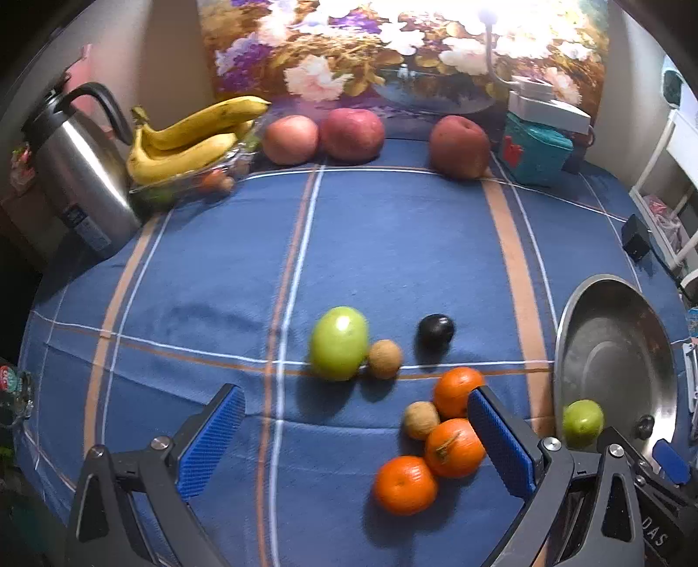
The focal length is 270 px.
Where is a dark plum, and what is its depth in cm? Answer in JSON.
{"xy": [436, 332], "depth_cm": 17.8}
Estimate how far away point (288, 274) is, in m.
0.226
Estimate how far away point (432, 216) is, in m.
0.247
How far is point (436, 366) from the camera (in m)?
0.185
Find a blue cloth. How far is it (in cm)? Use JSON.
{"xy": [393, 244], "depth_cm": 23.3}
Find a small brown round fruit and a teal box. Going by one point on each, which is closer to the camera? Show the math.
Small brown round fruit: pixel (385, 359), depth: about 17.0 cm
Teal box: pixel (537, 153), depth: about 22.8 cm
Compare the depths: 17.0 < 22.8
Closer to the camera: small brown round fruit
